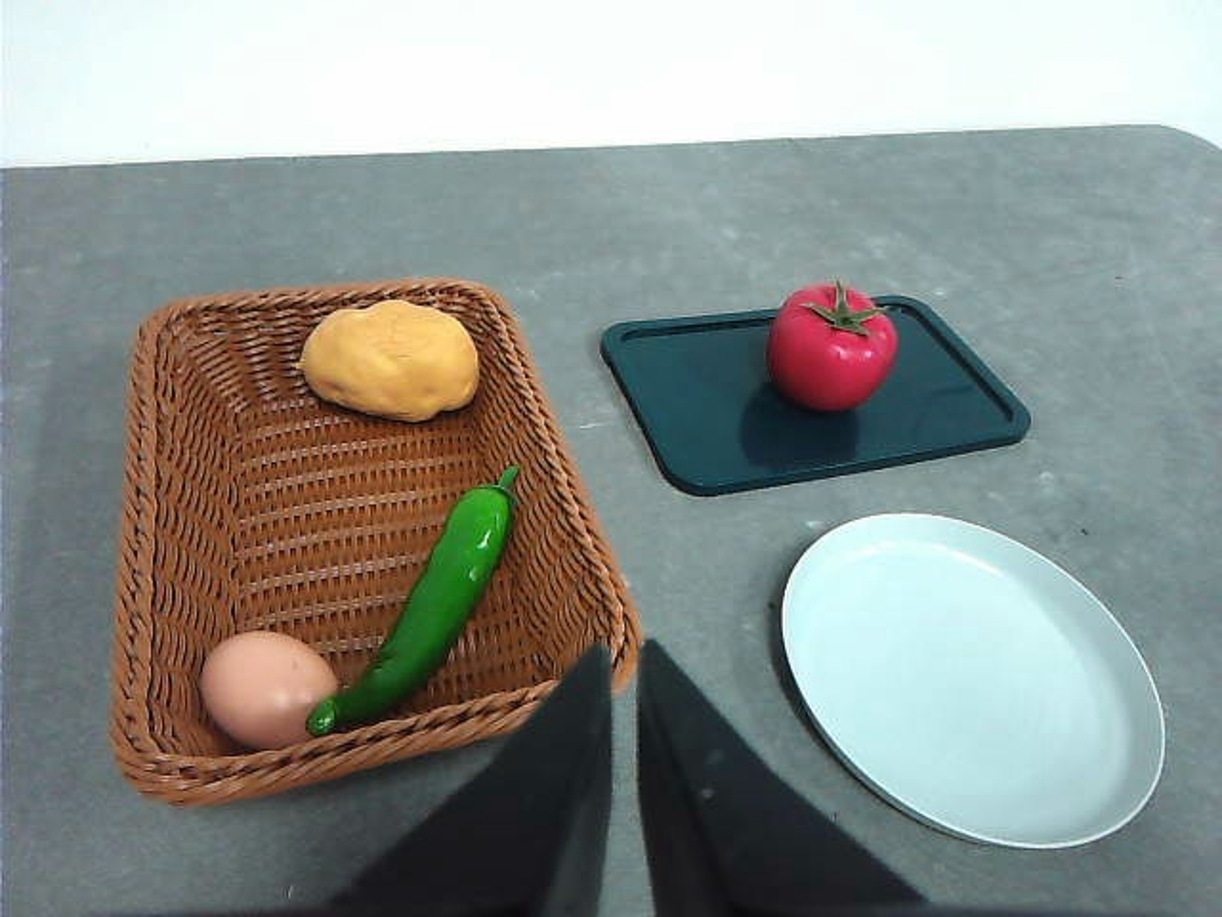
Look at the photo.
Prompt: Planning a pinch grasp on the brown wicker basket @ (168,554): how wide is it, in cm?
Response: 19.8 cm

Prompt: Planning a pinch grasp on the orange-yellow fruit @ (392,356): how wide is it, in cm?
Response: 6.3 cm

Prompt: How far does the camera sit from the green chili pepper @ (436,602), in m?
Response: 0.385 m

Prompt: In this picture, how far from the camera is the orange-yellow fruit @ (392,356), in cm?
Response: 46.0 cm

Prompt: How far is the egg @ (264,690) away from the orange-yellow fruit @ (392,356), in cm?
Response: 19.0 cm

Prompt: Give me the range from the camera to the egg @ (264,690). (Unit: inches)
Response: 13.3 in

